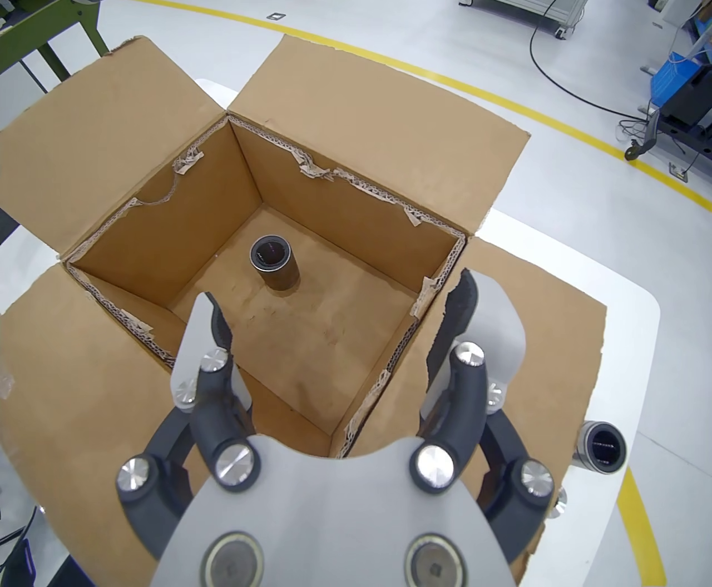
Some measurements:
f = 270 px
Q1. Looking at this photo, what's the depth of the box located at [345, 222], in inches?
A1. approximately 13.1 in

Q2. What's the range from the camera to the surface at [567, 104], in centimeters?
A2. approximately 152.1 cm

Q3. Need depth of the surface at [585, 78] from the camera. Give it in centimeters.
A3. approximately 164.1 cm

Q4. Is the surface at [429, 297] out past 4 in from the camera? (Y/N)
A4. Y

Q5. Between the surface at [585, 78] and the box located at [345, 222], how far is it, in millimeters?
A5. approximately 2527 mm

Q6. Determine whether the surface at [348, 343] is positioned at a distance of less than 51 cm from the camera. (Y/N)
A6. Y

